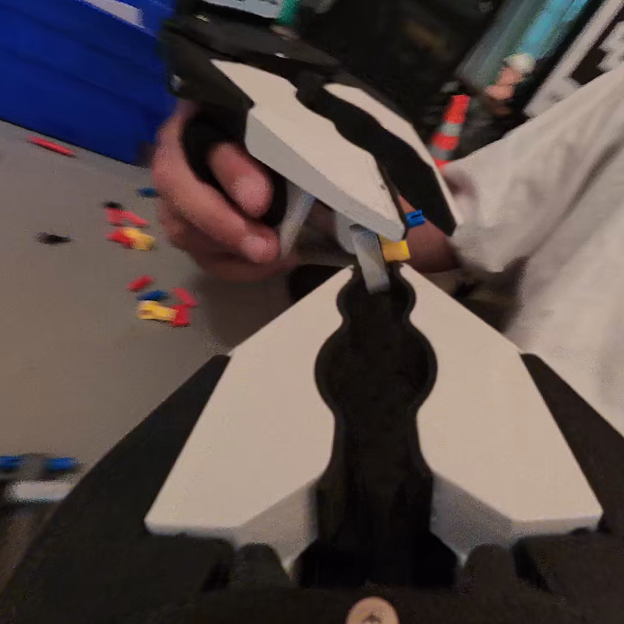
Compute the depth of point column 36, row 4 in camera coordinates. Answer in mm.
304

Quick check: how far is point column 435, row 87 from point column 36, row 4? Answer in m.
0.96

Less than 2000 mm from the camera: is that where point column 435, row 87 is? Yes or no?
yes

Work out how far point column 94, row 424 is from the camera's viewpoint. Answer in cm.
22

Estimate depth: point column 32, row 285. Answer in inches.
10

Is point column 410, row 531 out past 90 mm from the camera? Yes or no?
yes

